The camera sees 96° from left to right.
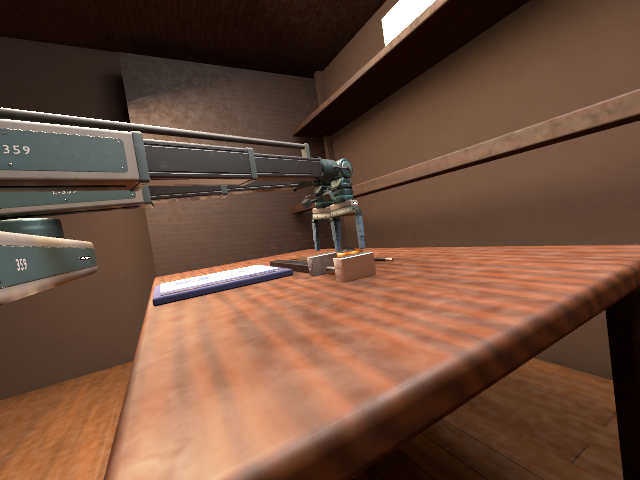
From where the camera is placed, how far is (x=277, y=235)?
2722 millimetres

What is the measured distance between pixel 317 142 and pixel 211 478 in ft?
9.885

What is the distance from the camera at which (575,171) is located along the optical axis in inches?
52.14

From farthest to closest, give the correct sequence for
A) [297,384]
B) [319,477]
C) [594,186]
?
[594,186] → [297,384] → [319,477]

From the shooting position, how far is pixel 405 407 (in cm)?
23.4

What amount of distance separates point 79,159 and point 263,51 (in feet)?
9.292

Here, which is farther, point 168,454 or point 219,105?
point 219,105

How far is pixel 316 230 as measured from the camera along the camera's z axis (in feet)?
3.336

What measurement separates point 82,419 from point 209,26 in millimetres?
2846

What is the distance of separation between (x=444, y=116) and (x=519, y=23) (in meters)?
0.540

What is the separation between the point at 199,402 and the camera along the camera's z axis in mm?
262

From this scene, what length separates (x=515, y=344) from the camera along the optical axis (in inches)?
12.30

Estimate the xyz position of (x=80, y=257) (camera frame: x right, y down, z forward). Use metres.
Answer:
(-0.537, 0.039, 0.650)

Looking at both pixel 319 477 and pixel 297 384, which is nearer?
pixel 319 477

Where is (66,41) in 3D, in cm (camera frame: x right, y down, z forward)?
(-197.3, -154.5, 225.6)

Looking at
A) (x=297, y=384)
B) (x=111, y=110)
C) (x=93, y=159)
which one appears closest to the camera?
(x=297, y=384)

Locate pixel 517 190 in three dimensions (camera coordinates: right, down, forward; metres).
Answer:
(1.053, -0.264, 1.546)

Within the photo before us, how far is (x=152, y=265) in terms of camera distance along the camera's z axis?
99.58 inches

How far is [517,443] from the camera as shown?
1055mm

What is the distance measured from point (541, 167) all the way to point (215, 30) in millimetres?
2553

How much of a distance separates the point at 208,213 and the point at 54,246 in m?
1.998

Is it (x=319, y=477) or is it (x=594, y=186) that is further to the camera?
(x=594, y=186)

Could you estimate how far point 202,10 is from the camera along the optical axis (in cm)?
214.9
